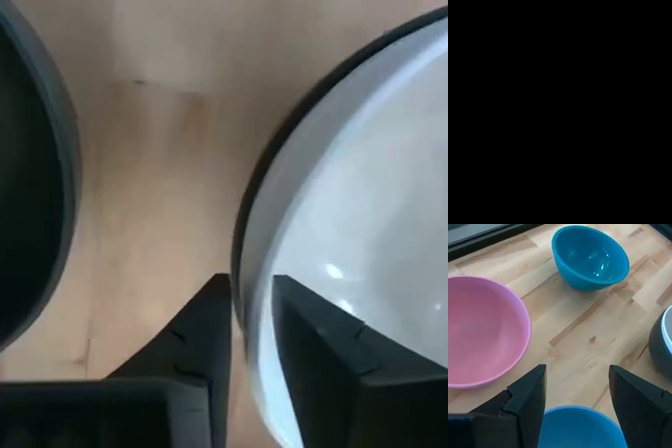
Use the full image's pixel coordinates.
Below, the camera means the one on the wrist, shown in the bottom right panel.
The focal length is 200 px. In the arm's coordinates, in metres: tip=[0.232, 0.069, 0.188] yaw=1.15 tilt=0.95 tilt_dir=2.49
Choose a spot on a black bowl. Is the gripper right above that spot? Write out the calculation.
Black bowl: at (670, 370)
Spot straight below the gripper: (524, 427)
Offset right in the picture ≈ 0.213 m
Offset up in the picture ≈ 0.083 m
Picture right, in the arm's axes = (cos(yaw), sin(yaw)) = (cos(1.15), sin(1.15)) = (0.408, 0.913)
Picture up, in the arm's axes = (-sin(yaw), cos(yaw)) = (-0.913, 0.408)
Move = offset right × picture right + offset up × picture up = 0.213 × (0.408, 0.913) + 0.083 × (-0.913, 0.408) = (0.011, 0.228) m
Goal = tip + move = (0.232, 0.069) + (0.011, 0.228) = (0.243, 0.297) m
Distance to move = √(0.011² + 0.228²) = 0.228 m
Lined up (within 0.02 m)? 0.228 ≥ 0.02, so no
